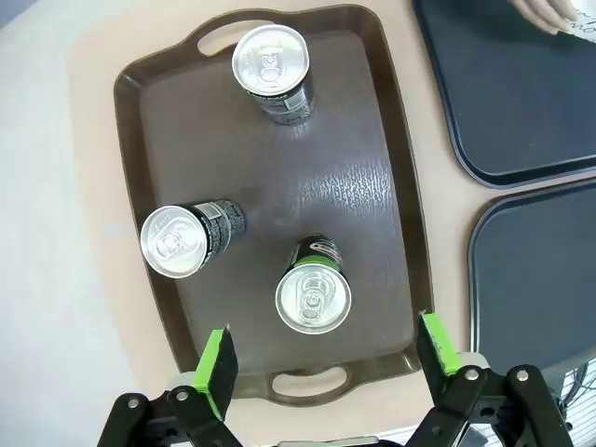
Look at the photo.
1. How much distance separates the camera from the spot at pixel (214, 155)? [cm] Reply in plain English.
Roughly 33.1 centimeters.
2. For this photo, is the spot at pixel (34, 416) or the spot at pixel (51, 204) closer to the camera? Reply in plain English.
The spot at pixel (51, 204) is in front.
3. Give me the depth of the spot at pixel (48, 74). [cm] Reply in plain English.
32.8 centimeters.
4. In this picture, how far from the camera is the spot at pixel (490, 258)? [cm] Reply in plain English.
It's 33.1 centimeters away.
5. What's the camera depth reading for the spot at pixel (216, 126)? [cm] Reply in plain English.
Looks like 32.6 centimeters.
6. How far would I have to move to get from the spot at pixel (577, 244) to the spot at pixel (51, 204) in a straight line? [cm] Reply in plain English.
Just about 67.6 centimeters.
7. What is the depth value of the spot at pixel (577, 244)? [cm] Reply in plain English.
About 32.0 centimeters from the camera.
